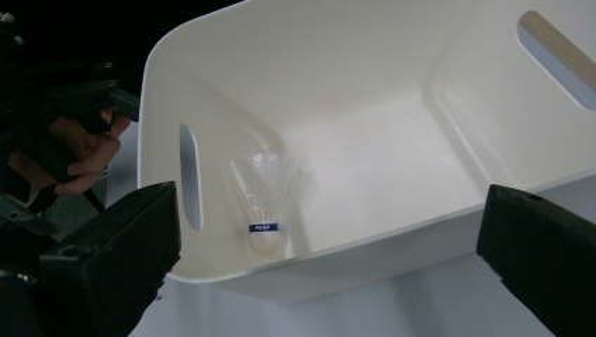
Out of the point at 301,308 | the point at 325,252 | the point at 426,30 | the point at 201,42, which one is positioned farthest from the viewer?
the point at 426,30

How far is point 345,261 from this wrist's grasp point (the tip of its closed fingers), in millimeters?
47

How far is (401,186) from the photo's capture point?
0.282 metres

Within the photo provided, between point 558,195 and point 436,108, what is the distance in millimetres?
203

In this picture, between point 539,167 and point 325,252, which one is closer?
point 325,252

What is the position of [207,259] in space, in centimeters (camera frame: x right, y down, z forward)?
(-5.4, 5.5, 18.3)

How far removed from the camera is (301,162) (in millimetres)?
312

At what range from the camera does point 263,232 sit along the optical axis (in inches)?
10.43

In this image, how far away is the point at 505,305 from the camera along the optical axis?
22.5 cm

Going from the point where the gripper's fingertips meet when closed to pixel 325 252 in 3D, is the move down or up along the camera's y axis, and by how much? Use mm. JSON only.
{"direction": "down", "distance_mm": 26}

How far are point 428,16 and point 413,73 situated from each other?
59mm

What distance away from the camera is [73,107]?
9.26 inches

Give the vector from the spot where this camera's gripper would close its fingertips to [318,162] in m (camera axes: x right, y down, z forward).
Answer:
(0.012, -0.013, 0.197)

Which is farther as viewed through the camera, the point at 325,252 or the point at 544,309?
the point at 325,252

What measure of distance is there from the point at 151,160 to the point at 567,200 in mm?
208

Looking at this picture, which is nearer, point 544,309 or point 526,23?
point 544,309

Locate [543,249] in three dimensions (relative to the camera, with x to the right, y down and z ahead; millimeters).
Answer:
(57, 19, 70)

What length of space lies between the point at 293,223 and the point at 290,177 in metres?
0.044

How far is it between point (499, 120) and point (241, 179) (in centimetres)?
23.4

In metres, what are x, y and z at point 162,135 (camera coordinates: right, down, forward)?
(-0.082, -0.020, 0.185)

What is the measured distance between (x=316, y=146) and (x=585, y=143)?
0.207 metres

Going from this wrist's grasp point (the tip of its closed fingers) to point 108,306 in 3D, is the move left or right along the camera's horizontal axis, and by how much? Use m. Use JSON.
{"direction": "left", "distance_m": 0.043}

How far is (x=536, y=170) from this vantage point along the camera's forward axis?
9.58 inches

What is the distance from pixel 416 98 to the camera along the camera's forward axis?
0.321 meters

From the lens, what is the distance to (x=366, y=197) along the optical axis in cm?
28.2

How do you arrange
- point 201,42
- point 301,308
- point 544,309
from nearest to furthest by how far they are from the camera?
1. point 544,309
2. point 201,42
3. point 301,308

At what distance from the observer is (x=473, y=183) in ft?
0.889
